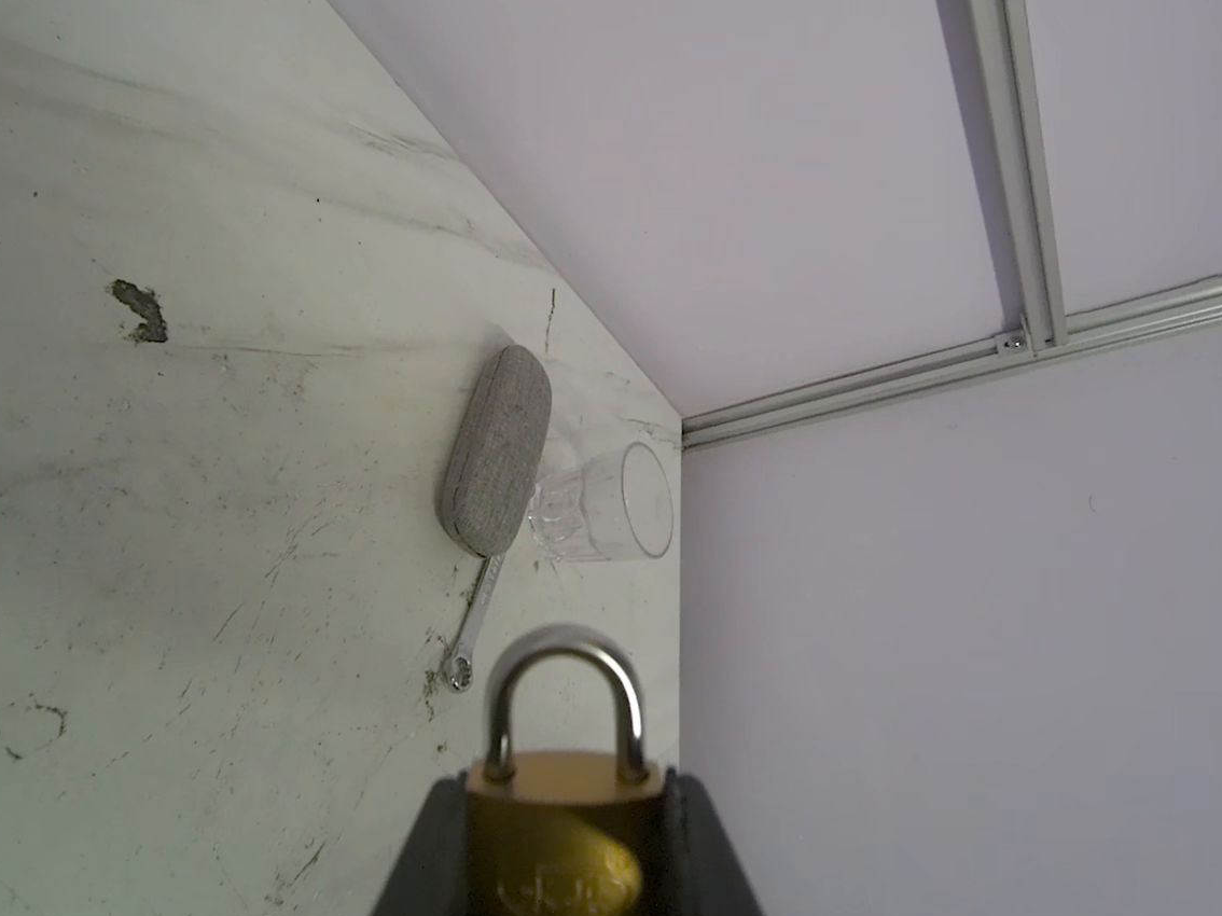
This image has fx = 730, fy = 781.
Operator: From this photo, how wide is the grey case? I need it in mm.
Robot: 62mm
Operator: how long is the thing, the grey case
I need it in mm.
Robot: 153mm
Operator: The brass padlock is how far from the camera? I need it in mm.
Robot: 82mm
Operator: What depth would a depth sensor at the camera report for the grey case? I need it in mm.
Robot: 491mm
